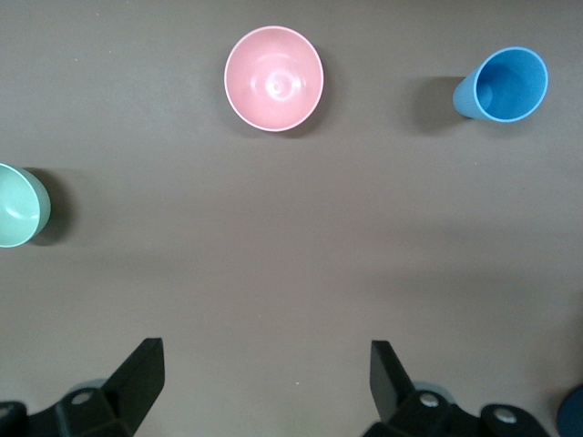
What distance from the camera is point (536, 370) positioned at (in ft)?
1.914

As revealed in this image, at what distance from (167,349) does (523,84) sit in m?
0.683

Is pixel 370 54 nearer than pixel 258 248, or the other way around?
pixel 370 54

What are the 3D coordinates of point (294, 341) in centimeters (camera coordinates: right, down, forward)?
(0.2, 21.1, 60.9)

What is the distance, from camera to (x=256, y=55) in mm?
494

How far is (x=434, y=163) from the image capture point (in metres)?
0.531

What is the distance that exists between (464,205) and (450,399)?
1.122ft

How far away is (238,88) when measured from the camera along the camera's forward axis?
0.499m

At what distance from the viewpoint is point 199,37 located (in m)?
0.521

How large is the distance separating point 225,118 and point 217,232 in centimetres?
18.2

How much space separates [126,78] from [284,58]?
0.251m

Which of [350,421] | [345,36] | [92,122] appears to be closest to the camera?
[345,36]

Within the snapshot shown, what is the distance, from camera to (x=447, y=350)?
0.589 m

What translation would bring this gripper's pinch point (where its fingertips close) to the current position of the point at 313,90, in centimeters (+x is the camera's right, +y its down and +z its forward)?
(3.9, -24.0, 32.7)

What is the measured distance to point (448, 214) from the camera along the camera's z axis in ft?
1.785

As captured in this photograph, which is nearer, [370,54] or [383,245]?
[370,54]

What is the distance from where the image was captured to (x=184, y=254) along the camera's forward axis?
23.34 inches

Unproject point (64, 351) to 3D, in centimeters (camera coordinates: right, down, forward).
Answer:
(-42.9, 24.7, 65.3)

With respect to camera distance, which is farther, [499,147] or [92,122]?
[92,122]

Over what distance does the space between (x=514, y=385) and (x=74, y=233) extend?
31.31 inches

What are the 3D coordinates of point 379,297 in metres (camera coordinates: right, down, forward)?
(0.141, 0.128, 0.580)

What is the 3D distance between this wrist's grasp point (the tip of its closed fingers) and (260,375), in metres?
0.516

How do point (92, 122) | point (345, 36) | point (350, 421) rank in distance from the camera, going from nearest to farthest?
point (345, 36)
point (92, 122)
point (350, 421)

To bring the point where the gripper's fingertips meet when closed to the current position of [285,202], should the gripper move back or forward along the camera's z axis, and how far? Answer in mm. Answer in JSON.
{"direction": "forward", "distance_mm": 397}

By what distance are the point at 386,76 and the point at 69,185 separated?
53.8 centimetres

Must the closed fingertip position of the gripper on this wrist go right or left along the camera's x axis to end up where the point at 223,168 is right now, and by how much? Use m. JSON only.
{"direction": "left", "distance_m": 0.100}

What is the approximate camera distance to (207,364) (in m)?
0.633
